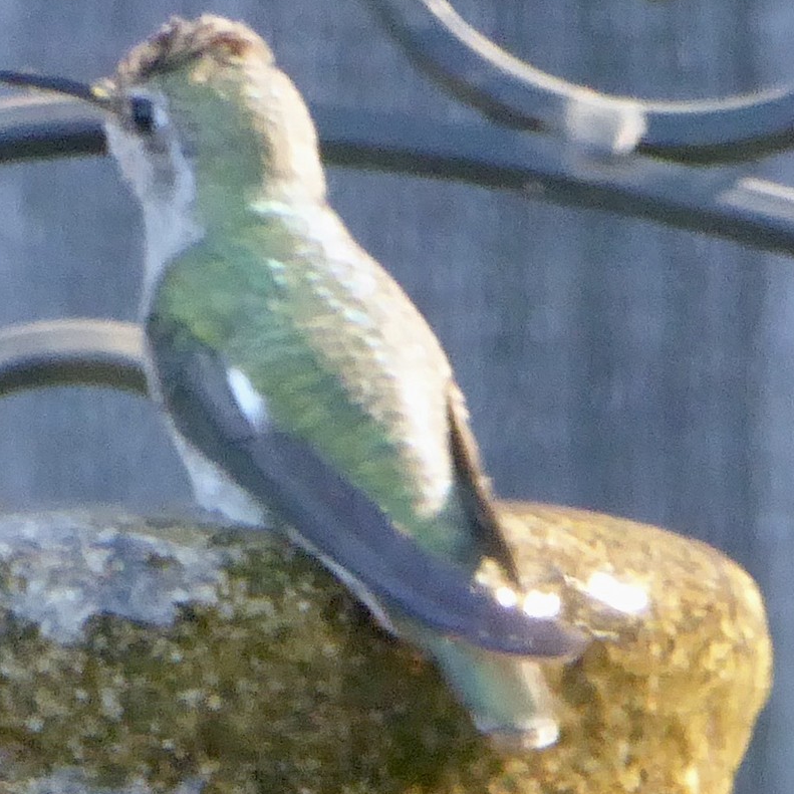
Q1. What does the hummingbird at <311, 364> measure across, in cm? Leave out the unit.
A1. 2.8

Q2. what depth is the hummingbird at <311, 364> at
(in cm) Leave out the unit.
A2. 30.3

